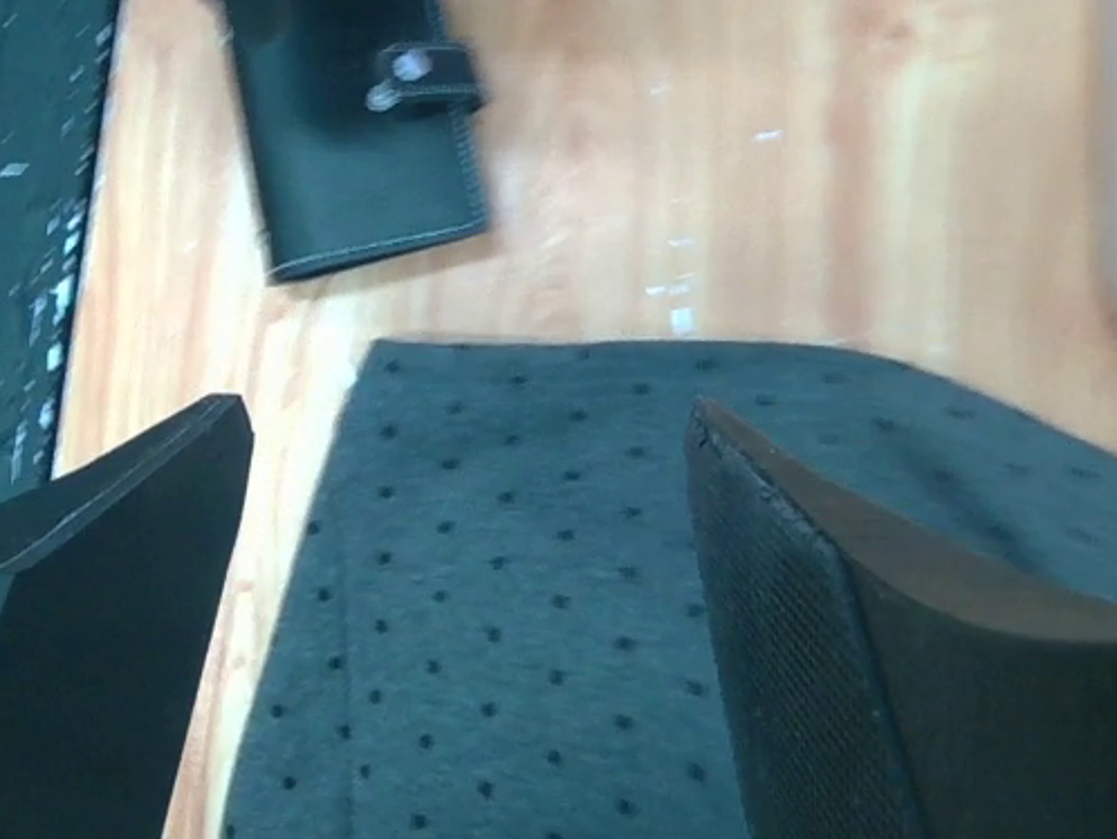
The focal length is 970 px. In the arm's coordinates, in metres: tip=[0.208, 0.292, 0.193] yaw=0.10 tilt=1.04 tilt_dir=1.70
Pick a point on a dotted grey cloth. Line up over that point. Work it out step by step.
Dotted grey cloth: at (492, 698)
Going straight down, the gripper lands at: (503, 442)
Offset right in the image ≈ -0.003 m
Offset up in the image ≈ -0.075 m
Image right, in the arm's axes = (cos(yaw), sin(yaw)) = (cos(0.10), sin(0.10)) = (0.995, 0.100)
Image up, in the arm's axes = (-sin(yaw), cos(yaw)) = (-0.100, 0.995)
Move = offset right * image right + offset up * image up = -0.003 * (0.995, 0.100) + (-0.075) * (-0.100, 0.995) = (0.005, -0.075) m
Goal = tip + move = (0.208, 0.292) + (0.005, -0.075) = (0.213, 0.217) m
Length of the move = sqrt(0.005^2 + (-0.075)^2) = 0.075 m
Lined up already (within 0.02 m)? 0.075 >= 0.02, so no
